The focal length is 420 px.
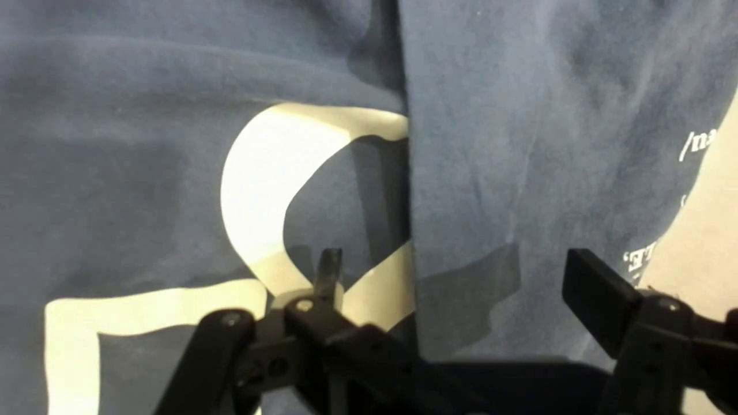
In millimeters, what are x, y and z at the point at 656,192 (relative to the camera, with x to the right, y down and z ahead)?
(134, -8, 198)

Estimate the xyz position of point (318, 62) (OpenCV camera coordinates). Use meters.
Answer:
(-0.018, -0.051, 0.148)

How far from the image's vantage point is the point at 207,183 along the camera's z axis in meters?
0.14

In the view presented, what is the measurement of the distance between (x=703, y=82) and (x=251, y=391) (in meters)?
0.23

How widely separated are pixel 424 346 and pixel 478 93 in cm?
10.4

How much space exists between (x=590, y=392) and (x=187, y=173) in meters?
0.13

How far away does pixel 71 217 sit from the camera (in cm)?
13.7

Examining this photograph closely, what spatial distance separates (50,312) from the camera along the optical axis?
5.57 inches

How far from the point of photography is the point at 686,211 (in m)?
0.23

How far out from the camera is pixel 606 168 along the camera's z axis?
0.19 m

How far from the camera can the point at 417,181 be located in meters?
0.16

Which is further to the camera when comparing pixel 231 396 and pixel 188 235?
pixel 188 235

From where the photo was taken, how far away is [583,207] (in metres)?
0.19

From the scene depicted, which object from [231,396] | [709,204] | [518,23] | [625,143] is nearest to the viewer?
[231,396]

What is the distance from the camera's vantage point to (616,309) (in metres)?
0.13

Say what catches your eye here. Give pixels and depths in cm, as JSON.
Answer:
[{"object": "t-shirt", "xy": [144, 195], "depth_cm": 13.9}]

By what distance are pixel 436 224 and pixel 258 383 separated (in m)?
0.09
